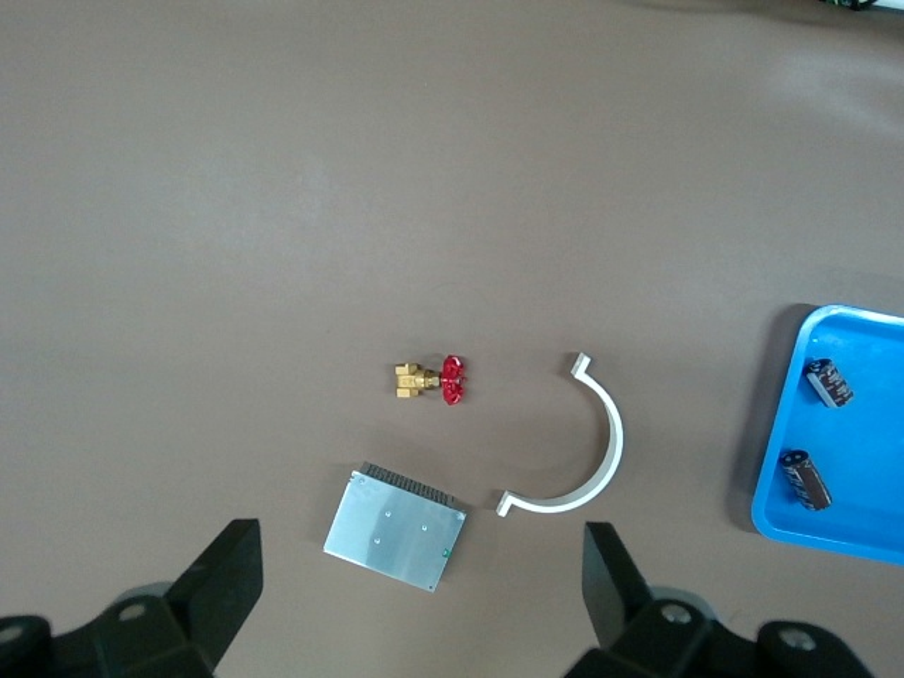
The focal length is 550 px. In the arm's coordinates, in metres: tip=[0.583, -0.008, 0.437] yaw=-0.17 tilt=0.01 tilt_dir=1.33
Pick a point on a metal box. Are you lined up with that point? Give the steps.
Metal box: pixel (394, 527)
Spot straight below the gripper: (446, 377)
Offset right in the picture: about -0.058 m
Offset up in the picture: about -0.163 m
Picture right, in the arm's axes = (cos(yaw), sin(yaw)) = (cos(-0.17), sin(-0.17)) = (0.986, -0.169)
Picture up, in the arm's axes = (-sin(yaw), cos(yaw)) = (0.169, 0.986)
Move = offset right * picture right + offset up * picture up = -0.058 * (0.986, -0.169) + (-0.163) * (0.169, 0.986) = (-0.085, -0.151) m
New position = tip + move = (0.583, -0.008) + (-0.085, -0.151) = (0.498, -0.159) m
Distance to move = sqrt((-0.085)^2 + (-0.151)^2) = 0.173 m
Lined up (within 0.02 m)? 0.173 >= 0.02, so no
